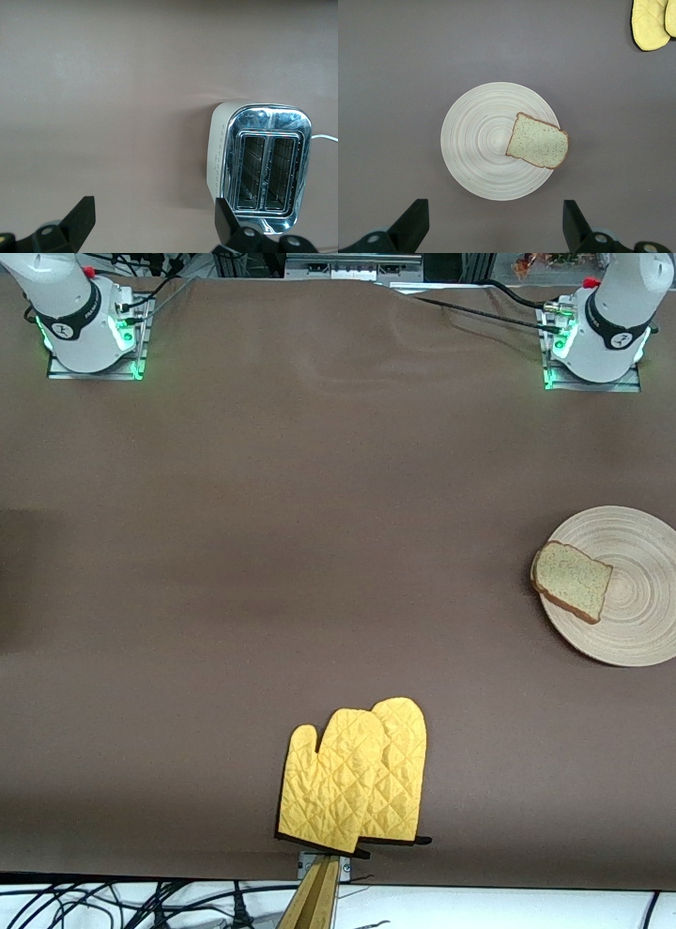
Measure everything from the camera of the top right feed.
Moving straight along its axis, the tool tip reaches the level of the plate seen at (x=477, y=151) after 42.9 cm.
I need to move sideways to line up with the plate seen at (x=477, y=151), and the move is 7.9 cm to the left.
